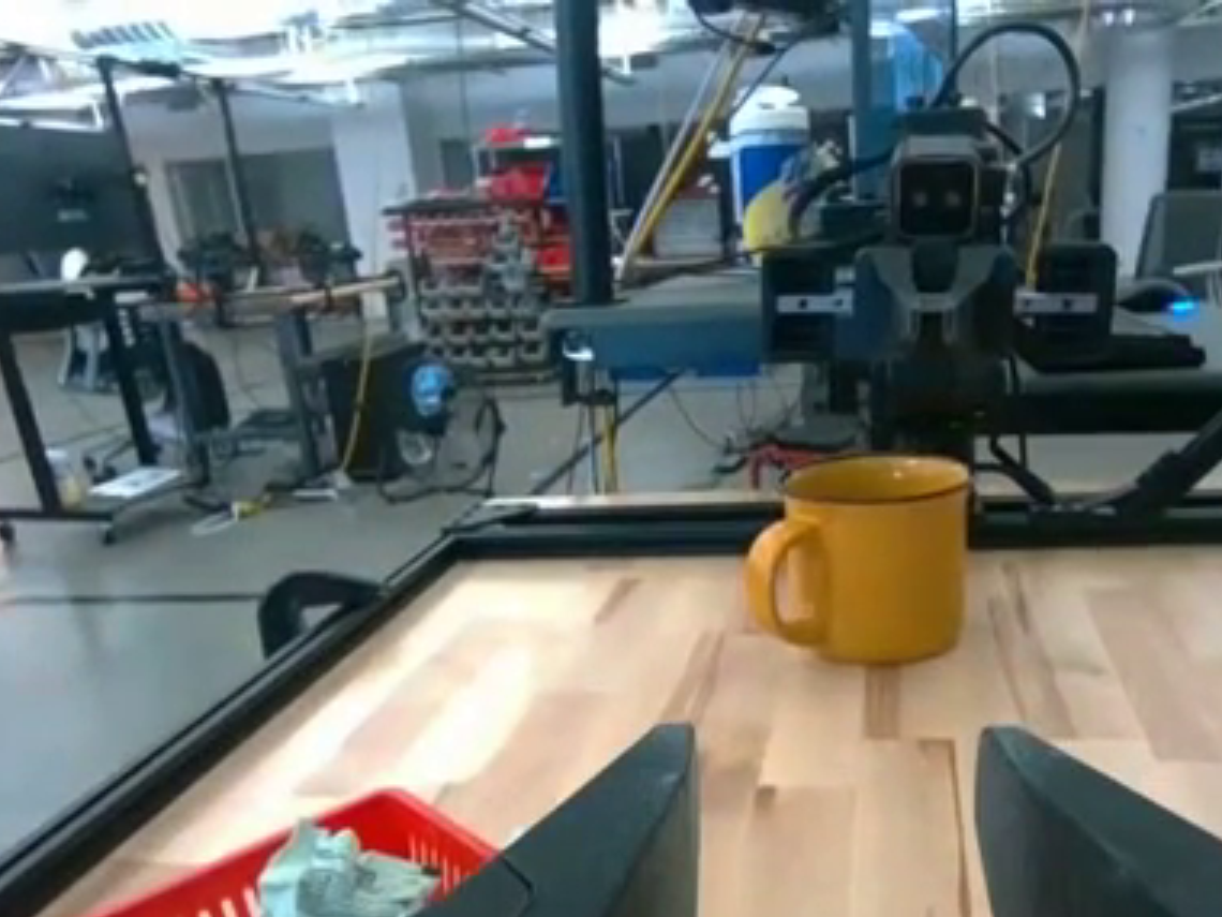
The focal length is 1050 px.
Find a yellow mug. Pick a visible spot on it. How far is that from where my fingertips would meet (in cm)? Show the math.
Where the fingertips would meet: pixel (842, 771), depth ≈ 11.0 cm
Yellow mug: pixel (860, 545), depth ≈ 55.6 cm
Forward = object depth - fingertip depth = 55.6 - 11.0 = 44.6 cm
Right of the fingertips ≈ 5.1 cm
Down from the fingertips ≈ -4.2 cm
Straight-line distance = √(forward² + right² + down²) = √(44.6² + 5.1² + (-4.2)²) = 45.1 cm
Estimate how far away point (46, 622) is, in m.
2.766
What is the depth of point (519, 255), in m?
4.089
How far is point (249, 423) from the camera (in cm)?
406.7
